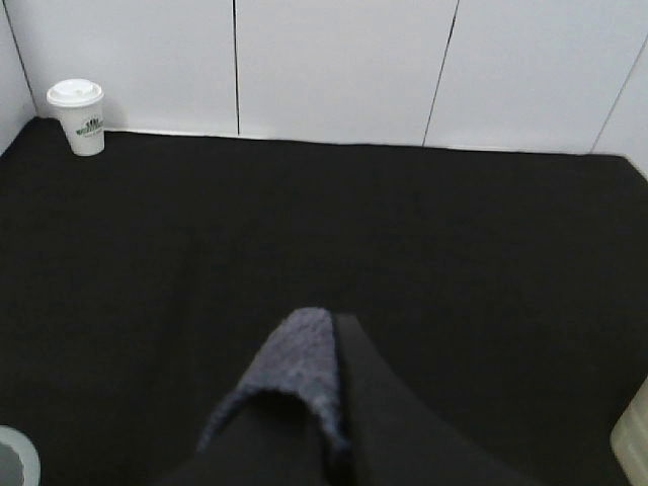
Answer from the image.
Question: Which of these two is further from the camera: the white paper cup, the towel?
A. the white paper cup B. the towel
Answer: A

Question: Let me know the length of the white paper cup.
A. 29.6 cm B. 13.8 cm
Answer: B

